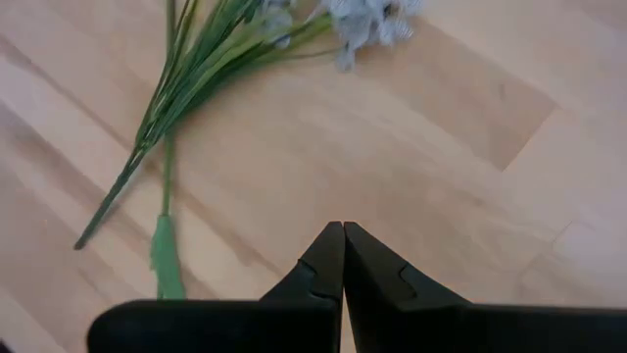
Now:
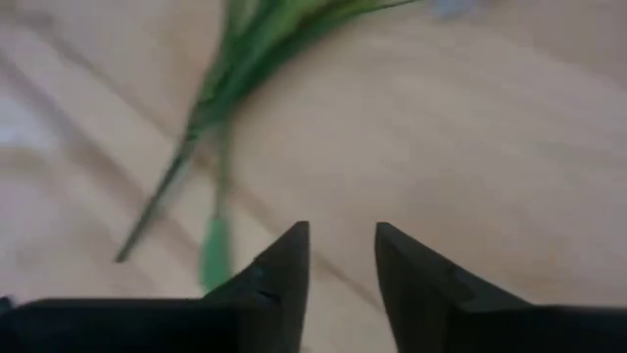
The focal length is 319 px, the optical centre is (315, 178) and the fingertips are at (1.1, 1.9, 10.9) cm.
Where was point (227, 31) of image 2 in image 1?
[172, 67]
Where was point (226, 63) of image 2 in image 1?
[169, 92]
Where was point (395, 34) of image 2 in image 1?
[308, 79]
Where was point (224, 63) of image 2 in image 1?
[167, 92]
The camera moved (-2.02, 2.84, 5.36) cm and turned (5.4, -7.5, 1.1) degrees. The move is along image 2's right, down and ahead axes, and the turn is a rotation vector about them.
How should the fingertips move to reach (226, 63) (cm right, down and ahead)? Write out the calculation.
In image 1: (169, 92)
Lens distortion: small
Without the rotation = (169, 92) rotated by (-5.4, 7.5, -1.1) degrees = (218, 129)
Shift in y = 129 - 63 = 66 px
Pixels from centre = 129 - 178 = -49 px
Depth = (focal length * move down - pixels from centre * move ahead) / shift = (319 * 2.84 - (-49) * 5.36) / 66 = (905.96 - (-262.64)) / 66 = 1168.6 / 66 = 17.7 cm
Right of the camera = (x - centre x) * depth / focal length = (226 - 315) * 17.7 / 319 = -4.9 cm
Down from the camera = (y - centre y) * depth / focal length = (63 - 178) * 17.7 / 319 = -6.4 cm
From the fingertips = (right, down, depth) - fingertips = (-4.9, -6.4, 17.7) - (1.1, 1.9, 10.9) = (-6.0, -8.3, 6.8) cm
Between the fingers? no
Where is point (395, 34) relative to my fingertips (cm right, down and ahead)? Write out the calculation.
In image 1: (308, 79)
Lens distortion: small
Without the rotation = (308, 79) rotated by (-5.4, 7.5, -1.1) degrees = (348, 110)
Shift in y = 110 - 34 = 76 px
Pixels from centre = 110 - 178 = -68 px
Depth = (focal length * move down - pixels from centre * move ahead) / shift = (319 * 2.84 - (-68) * 5.36) / 76 = (905.96 - (-364.48)) / 76 = 1270.44 / 76 = 16.7 cm
Right of the camera = (x - centre x) * depth / focal length = (395 - 315) * 16.7 / 319 = 4.2 cm
Down from the camera = (y - centre y) * depth / focal length = (34 - 178) * 16.7 / 319 = -7.5 cm
From the fingertips = (right, down, depth) - fingertips = (4.2, -7.5, 16.7) - (1.1, 1.9, 10.9) = (3.1, -9.4, 5.8) cm
Between the fingers? no
